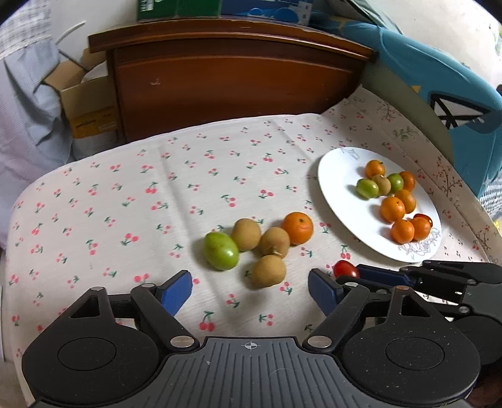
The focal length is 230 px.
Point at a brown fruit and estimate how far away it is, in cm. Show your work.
Pixel: (274, 243)
Opposite edges: (261, 238), (289, 246)
Size in the image = √((289 - 261)² + (246 - 238)²) = 29 px
Physical size ≈ 2.6 cm
Distance from the camera = focal length × physical size / size in the image = 230 × 2.6 / 29 = 20.6 cm
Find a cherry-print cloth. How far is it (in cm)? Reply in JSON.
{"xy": [124, 217], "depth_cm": 21.8}
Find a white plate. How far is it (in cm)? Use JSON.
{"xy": [342, 166], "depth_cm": 31.3}
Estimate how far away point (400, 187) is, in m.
0.284
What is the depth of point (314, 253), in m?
0.226
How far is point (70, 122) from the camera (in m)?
0.372
